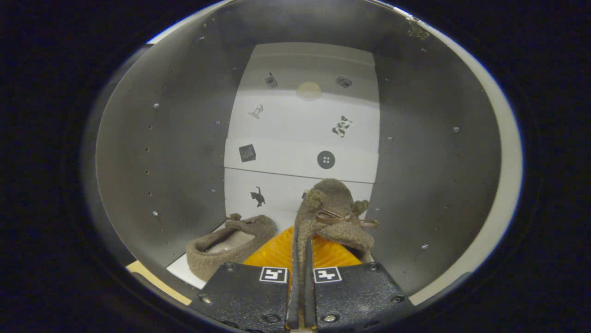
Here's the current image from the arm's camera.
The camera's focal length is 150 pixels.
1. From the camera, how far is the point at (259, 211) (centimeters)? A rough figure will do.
Approximately 33 centimeters.
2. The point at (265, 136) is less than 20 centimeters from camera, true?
No.
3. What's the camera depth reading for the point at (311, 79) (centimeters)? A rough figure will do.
Approximately 30 centimeters.
